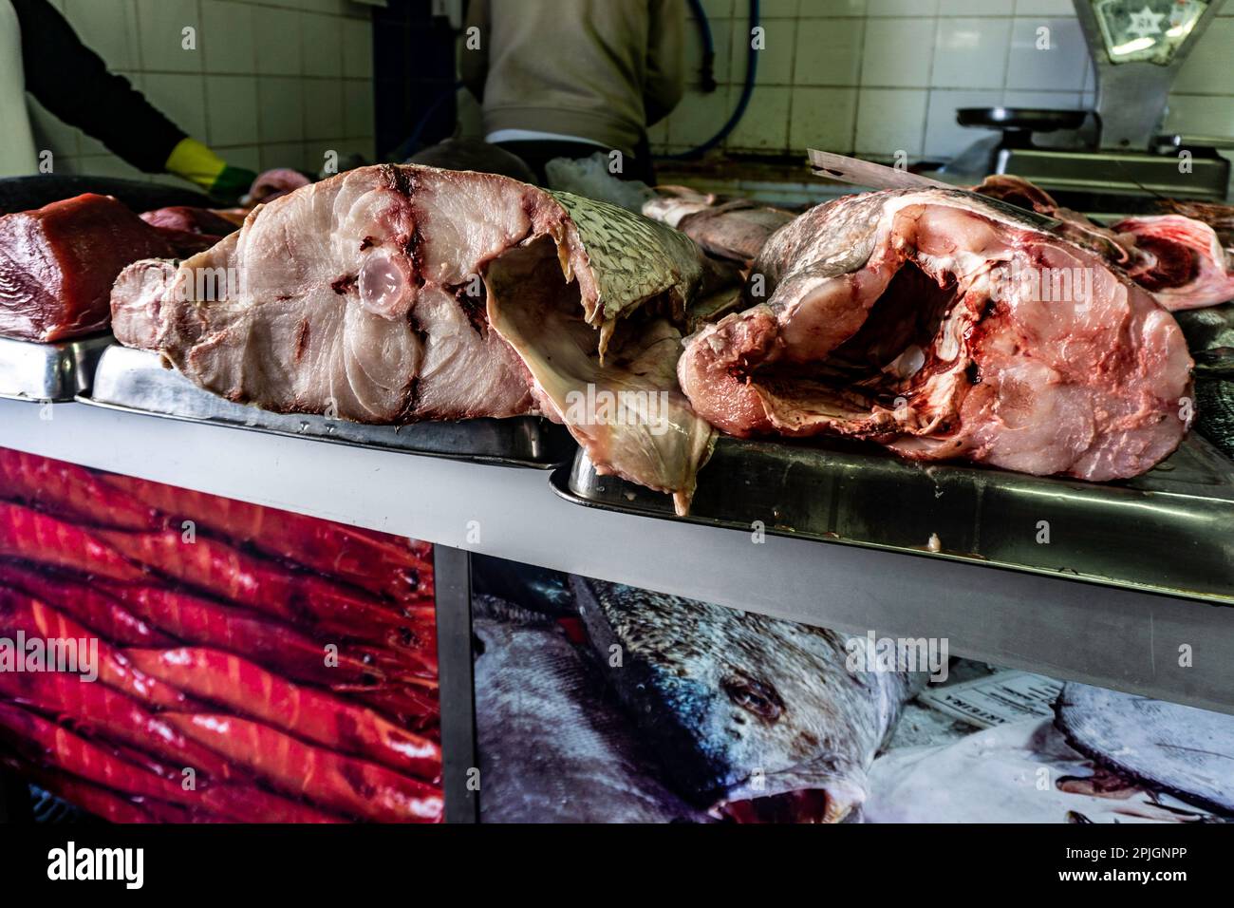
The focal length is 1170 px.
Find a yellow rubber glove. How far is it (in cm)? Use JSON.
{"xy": [208, 169], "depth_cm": 181.9}
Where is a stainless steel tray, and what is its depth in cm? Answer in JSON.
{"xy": [418, 438], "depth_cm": 74.0}
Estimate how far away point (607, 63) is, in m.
2.110
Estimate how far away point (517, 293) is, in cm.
71.7
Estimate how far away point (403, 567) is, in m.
0.885
